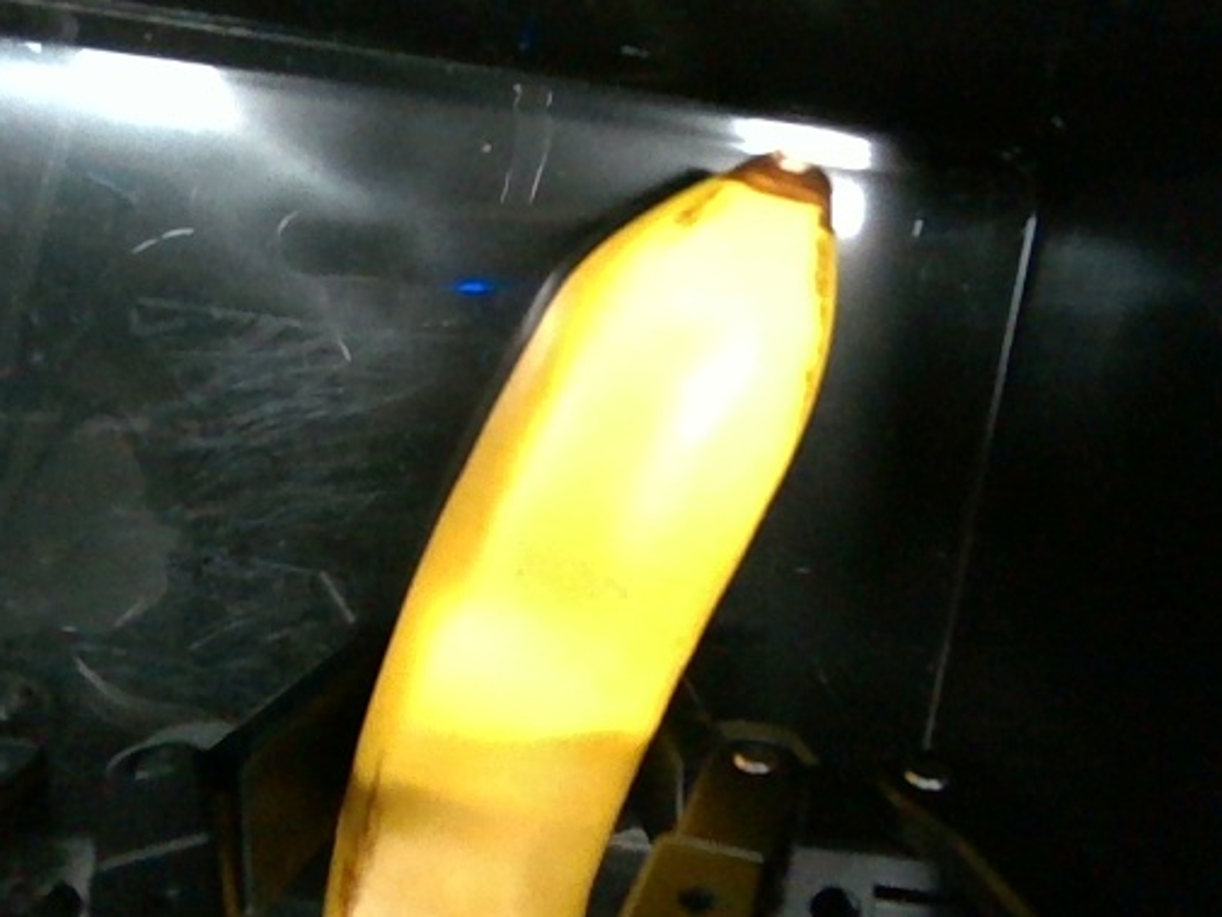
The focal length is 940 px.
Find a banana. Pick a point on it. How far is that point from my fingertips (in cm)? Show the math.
Where the fingertips would meet: at (500, 710), depth ≈ 16.4 cm
Banana: at (625, 468), depth ≈ 10.9 cm
Forward = object depth - fingertip depth = 10.9 - 16.4 = -5.5 cm
Right of the fingertips ≈ 1.8 cm
Down from the fingertips ≈ -4.9 cm
Total distance = √(forward² + right² + down²) = √((-5.5)² + 1.8² + (-4.9)²) = 7.6 cm
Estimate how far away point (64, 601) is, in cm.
14.6
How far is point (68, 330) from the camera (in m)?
0.140
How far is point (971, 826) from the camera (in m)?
0.102
